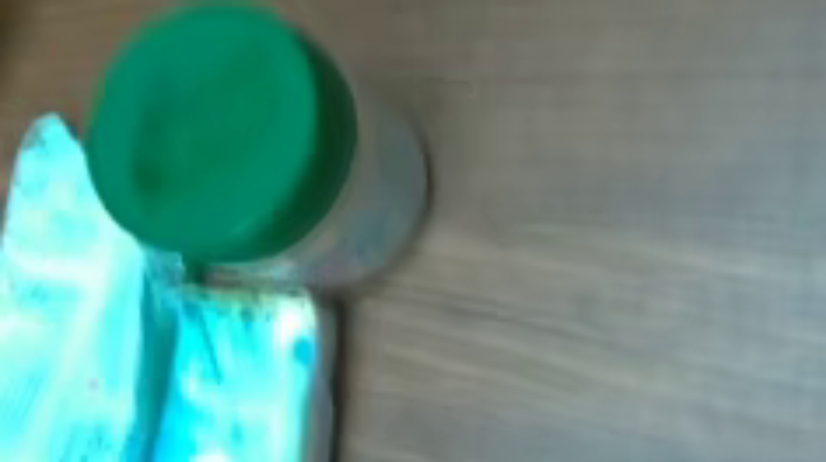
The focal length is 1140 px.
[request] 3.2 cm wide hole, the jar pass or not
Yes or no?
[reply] No.
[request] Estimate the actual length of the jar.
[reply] 9.3 cm.
